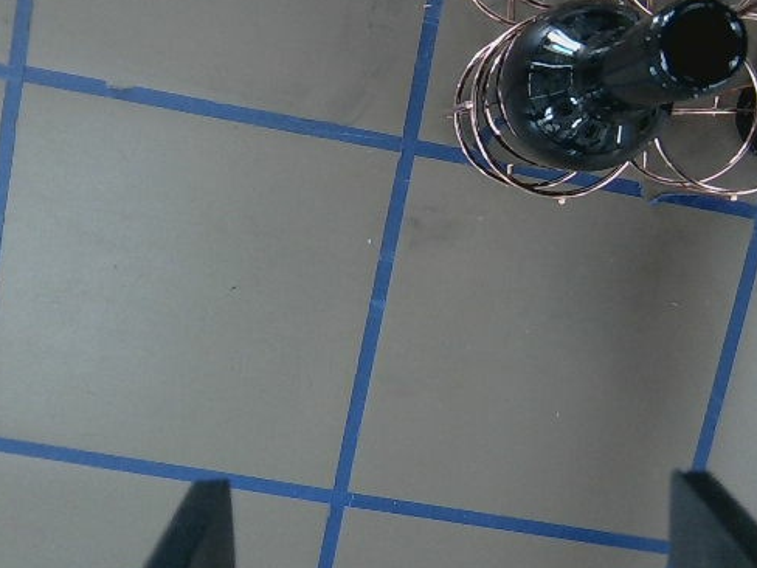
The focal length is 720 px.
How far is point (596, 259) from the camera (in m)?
0.47
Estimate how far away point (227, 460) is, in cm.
47.3
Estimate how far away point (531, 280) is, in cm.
46.7
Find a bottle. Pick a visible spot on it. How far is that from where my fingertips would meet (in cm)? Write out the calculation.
Where the fingertips would meet: pixel (447, 489), depth ≈ 16.0 cm
Bottle: pixel (594, 73), depth ≈ 26.0 cm
Ahead = object depth − fingertip depth = 26.0 − 16.0 = 10.0 cm
Right of the fingertips ≈ 6.0 cm
Down from the fingertips ≈ -11.3 cm
Straight-line distance = √(ahead² + right² + down²) = √(10.0² + 6.0² + (-11.3)²) = 16.2 cm
